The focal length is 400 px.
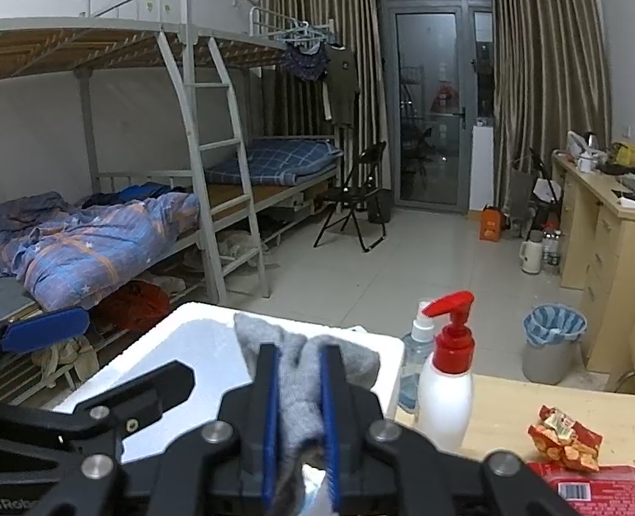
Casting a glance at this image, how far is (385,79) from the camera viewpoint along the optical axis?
332.8cm

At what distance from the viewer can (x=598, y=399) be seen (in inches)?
14.18

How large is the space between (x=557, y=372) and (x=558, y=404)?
1.234 meters

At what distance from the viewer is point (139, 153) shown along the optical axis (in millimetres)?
2549

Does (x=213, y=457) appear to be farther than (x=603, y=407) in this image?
No

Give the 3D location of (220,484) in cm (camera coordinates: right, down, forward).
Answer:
(-1.8, 4.4, 6.5)

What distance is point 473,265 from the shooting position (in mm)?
2509

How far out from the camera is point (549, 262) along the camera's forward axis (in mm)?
2347

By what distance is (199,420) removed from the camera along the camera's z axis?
292mm

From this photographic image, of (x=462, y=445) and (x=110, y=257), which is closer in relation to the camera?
(x=462, y=445)

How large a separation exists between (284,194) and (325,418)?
8.873ft

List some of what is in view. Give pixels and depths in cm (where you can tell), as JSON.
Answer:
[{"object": "barcode", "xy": [575, 491], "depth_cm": 22.8}, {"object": "small clear spray bottle", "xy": [417, 363]}]

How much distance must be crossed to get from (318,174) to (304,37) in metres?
1.134

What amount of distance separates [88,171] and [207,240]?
46.01 inches

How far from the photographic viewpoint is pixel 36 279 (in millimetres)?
1086

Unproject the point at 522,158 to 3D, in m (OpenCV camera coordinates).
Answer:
(1.708, -0.819, 2.873)

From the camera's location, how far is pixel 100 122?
86.85 inches

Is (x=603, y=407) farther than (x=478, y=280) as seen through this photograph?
No
